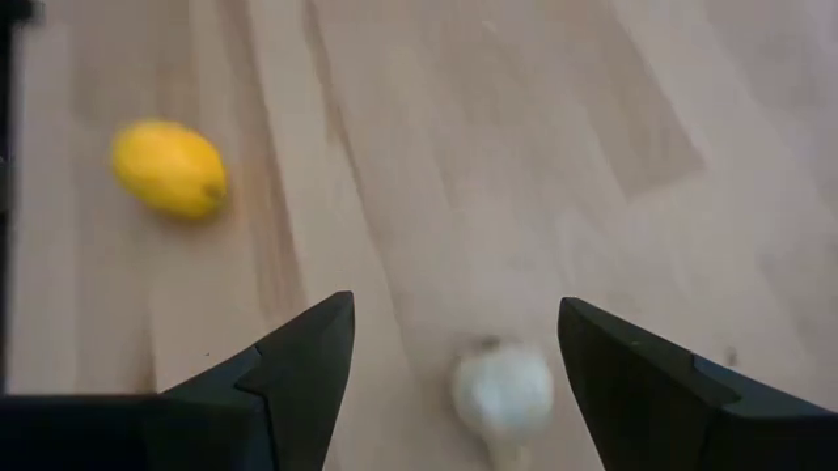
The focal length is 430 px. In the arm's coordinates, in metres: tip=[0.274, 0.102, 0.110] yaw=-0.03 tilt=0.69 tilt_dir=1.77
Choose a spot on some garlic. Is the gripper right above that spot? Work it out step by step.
Garlic: at (504, 390)
Going straight down, the gripper lands at: (487, 342)
Offset right in the image ≈ 0.008 m
Offset up in the image ≈ -0.022 m
Image right, in the arm's axes = (cos(yaw), sin(yaw)) = (cos(-0.03), sin(-0.03)) = (1.000, -0.030)
Image up, in the arm's axes = (-sin(yaw), cos(yaw)) = (0.030, 1.000)
Move = offset right * image right + offset up * image up = 0.008 * (1.000, -0.030) + (-0.022) * (0.030, 1.000) = (0.007, -0.022) m
New position = tip + move = (0.274, 0.102) + (0.007, -0.022) = (0.281, 0.080) m
Distance to move = sqrt(0.007^2 + (-0.022)^2) = 0.023 m
Lined up (within 0.02 m)? 0.023 >= 0.02, so no
